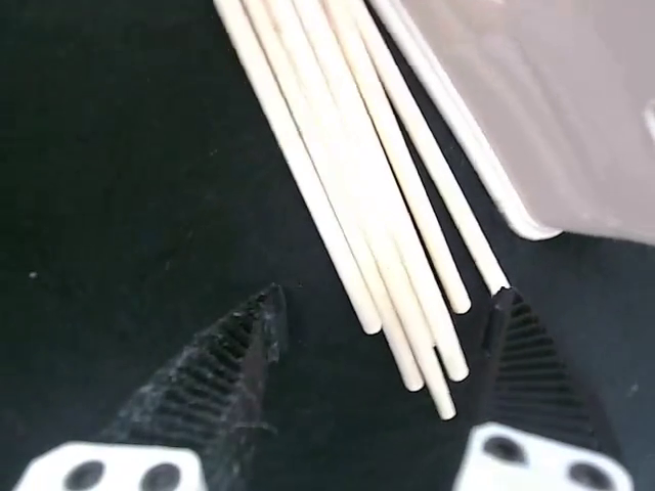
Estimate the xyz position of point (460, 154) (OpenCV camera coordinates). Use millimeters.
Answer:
(42, -25, 140)

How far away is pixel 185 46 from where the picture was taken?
0.110 metres

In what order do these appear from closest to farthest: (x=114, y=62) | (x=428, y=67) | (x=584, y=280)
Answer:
(x=114, y=62)
(x=428, y=67)
(x=584, y=280)

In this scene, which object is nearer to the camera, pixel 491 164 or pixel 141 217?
pixel 141 217

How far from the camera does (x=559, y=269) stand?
6.31 inches

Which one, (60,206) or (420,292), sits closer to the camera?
(60,206)

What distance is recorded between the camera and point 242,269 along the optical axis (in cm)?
12.2

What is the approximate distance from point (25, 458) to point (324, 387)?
0.077 m

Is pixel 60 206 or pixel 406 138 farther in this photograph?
pixel 406 138

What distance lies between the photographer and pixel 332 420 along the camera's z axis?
5.43 inches

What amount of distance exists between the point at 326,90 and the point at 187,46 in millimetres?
36

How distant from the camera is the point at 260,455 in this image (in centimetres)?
13.2

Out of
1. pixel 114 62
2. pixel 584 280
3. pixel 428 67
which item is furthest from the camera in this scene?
pixel 584 280

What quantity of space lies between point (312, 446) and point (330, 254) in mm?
57

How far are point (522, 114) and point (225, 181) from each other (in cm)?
7.8

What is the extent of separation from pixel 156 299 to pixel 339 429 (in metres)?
0.067

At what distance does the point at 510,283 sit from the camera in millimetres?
153

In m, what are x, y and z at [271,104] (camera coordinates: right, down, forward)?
(-0.013, -0.034, 0.118)

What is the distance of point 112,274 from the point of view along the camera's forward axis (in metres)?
0.112

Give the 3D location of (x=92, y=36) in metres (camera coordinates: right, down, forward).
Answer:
(-0.051, -0.045, 0.104)

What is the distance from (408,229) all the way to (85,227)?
0.084 metres

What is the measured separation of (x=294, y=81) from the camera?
0.119 meters

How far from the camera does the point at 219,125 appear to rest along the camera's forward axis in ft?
0.379
